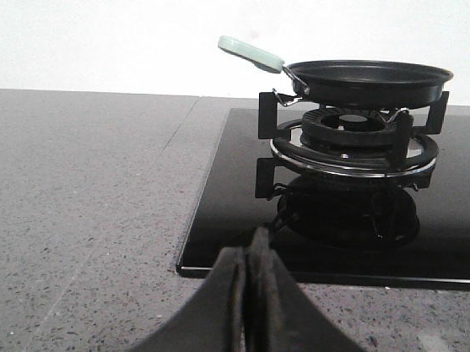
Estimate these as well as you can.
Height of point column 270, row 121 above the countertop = 38 millimeters
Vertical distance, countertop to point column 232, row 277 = 94 millimeters
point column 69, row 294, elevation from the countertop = 0 millimeters
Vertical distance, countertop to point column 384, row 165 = 17 millimeters
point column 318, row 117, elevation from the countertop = 45 millimeters
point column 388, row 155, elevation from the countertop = 21 millimeters
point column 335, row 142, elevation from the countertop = 28 millimeters
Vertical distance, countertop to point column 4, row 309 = 0 millimeters
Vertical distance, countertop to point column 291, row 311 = 98 millimeters
